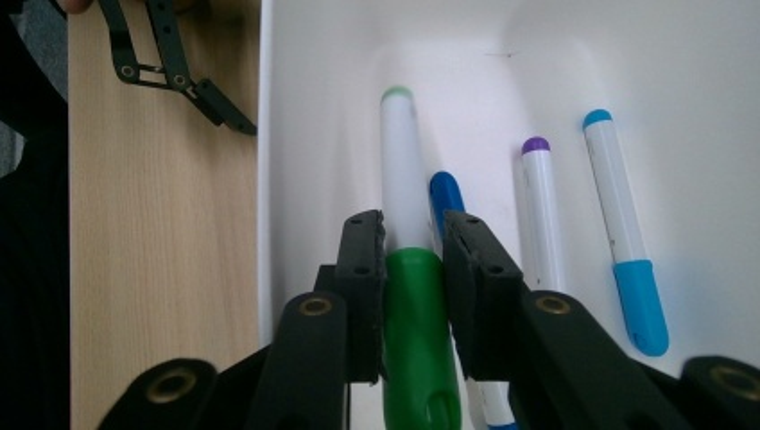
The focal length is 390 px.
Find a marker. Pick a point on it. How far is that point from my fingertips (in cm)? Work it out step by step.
Where the fingertips would meet: at (410, 237), depth ≈ 11.2 cm
Marker: at (635, 273), depth ≈ 19.7 cm
Forward = object depth − fingertip depth = 19.7 − 11.2 = 8.5 cm
Right of the fingertips ≈ 12.1 cm
Down from the fingertips ≈ 2.3 cm
Distance = √(forward² + right² + down²) = √(8.5² + 12.1² + 2.3²) = 15.0 cm
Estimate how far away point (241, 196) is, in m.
0.228
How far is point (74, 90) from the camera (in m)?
0.244
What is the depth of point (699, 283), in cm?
19.3
